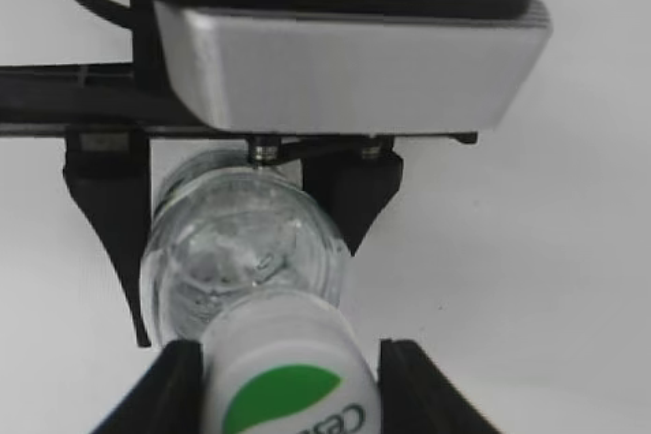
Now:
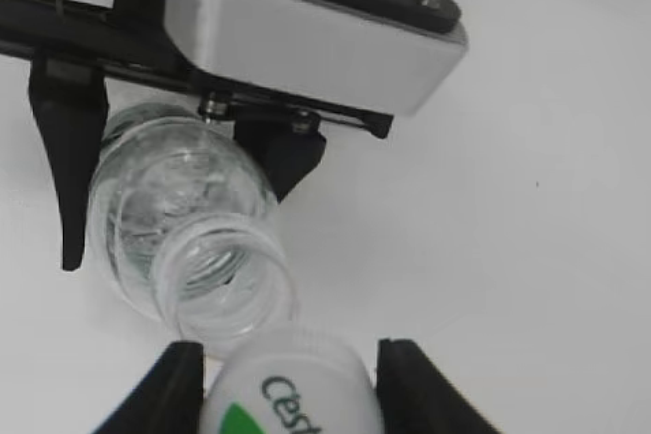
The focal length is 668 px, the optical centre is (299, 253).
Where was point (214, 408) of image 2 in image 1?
moved
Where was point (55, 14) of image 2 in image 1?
[76, 86]
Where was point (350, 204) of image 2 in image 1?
[448, 222]
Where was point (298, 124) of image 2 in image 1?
[367, 150]
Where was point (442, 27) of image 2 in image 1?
[512, 11]
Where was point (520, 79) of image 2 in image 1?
[633, 44]
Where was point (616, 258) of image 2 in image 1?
out of view
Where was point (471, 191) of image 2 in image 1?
[592, 185]
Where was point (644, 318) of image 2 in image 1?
out of view
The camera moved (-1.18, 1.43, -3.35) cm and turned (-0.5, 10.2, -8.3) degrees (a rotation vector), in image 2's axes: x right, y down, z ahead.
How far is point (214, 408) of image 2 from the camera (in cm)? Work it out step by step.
In image 1: it moved, so can't triangulate
Depth by eye ≈ 10.3 cm
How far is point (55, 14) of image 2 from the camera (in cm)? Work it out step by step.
In image 1: (76, 86)
Lens distortion: small
Without the rotation = (76, 86) rotated by (0.5, -10.2, 8.3) degrees = (-36, 25)
Disparity in x = -36 - 55 = -91 px
Pixels from centre = -36 - 299 = -335 px
Depth = (focal length · move right - pixels from centre · move ahead) / disparity = (668 · (-1.18) - (-335) · (-3.35)) / (-91) = (-788.24 - 1122.25) / (-91) = -1910.49 / (-91) = 21.0 cm
